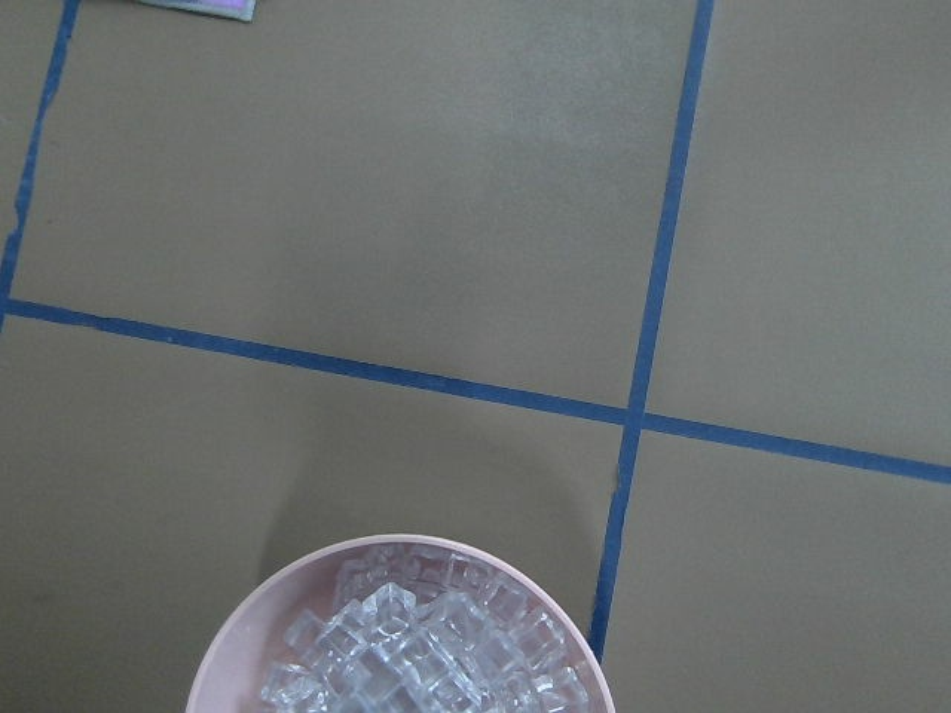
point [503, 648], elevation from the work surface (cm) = 6.0
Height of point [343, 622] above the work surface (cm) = 5.6
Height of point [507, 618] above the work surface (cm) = 5.8
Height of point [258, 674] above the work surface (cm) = 4.6
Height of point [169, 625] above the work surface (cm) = 0.0
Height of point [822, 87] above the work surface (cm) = 0.0
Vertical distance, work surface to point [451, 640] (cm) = 6.0
